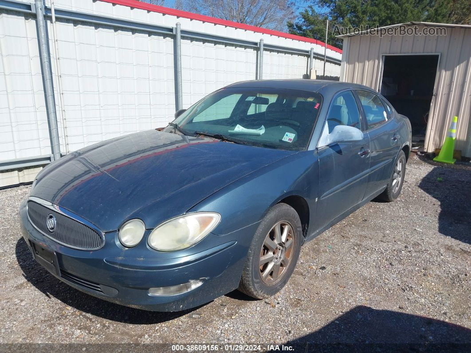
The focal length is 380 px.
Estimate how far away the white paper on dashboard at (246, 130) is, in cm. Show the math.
Opposite edges: (229, 130), (264, 132)
Real size ~ 34.0 cm
Size in pixels = sqrt((264 - 229)**2 + (132 - 130)**2) = 35 px
Depth = focal length * real size / size in pixels = 380 * 34.0 / 35 = 369.1 cm
